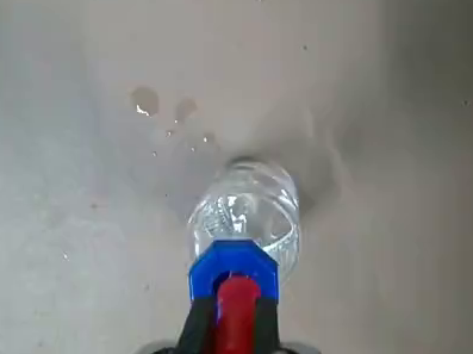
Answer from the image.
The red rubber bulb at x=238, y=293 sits 16 cm from the camera.
